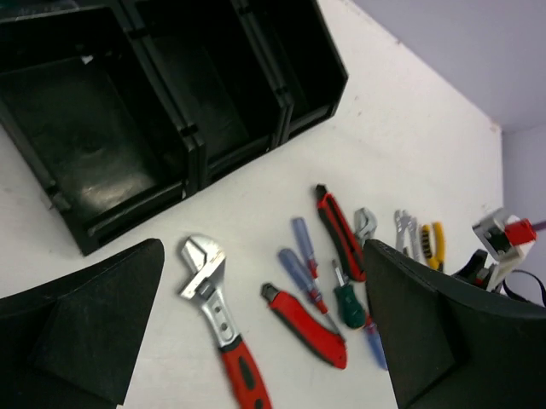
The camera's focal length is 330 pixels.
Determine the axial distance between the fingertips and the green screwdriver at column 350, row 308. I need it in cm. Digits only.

9.8

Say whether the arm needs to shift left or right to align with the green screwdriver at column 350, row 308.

right

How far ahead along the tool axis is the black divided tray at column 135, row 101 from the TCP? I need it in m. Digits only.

0.194

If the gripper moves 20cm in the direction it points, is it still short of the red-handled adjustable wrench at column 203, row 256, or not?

No

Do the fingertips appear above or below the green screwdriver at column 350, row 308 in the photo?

Above

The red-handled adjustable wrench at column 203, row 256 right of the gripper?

No

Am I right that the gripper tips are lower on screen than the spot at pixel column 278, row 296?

No

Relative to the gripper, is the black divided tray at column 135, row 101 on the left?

Yes

